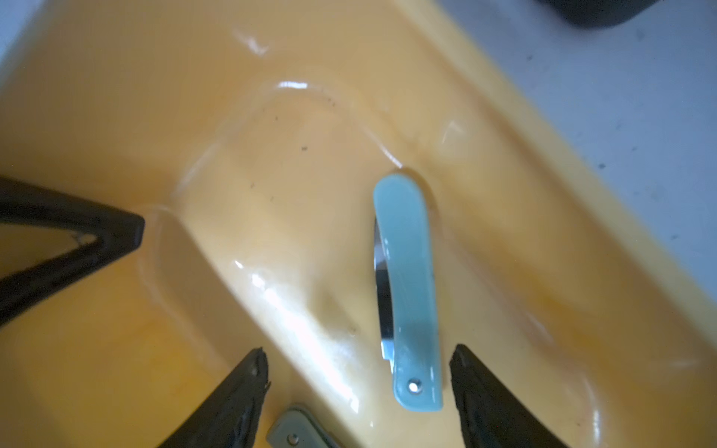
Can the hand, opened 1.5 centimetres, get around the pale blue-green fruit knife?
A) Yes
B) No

B

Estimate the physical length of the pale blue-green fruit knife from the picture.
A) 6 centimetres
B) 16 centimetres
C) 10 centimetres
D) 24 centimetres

C

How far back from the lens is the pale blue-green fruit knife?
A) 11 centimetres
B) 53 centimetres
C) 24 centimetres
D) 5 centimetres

A

